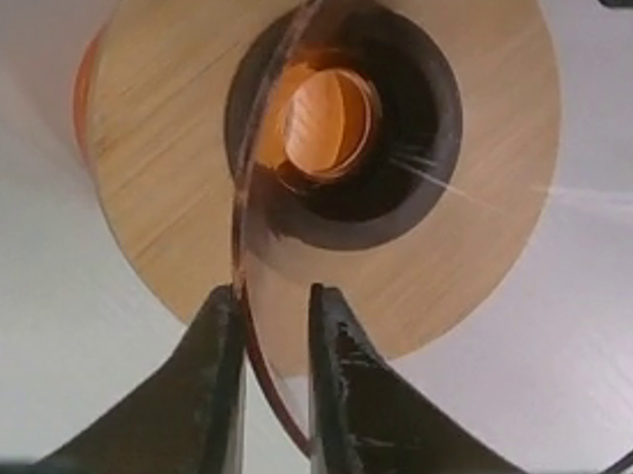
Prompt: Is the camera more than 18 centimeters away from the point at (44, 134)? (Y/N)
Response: Y

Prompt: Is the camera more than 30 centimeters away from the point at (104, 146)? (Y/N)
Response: N

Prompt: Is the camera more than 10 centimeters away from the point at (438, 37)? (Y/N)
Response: Y

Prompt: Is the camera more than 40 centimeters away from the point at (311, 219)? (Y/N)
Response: N

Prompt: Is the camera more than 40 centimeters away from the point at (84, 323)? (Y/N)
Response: N

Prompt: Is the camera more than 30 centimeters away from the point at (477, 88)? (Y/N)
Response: N

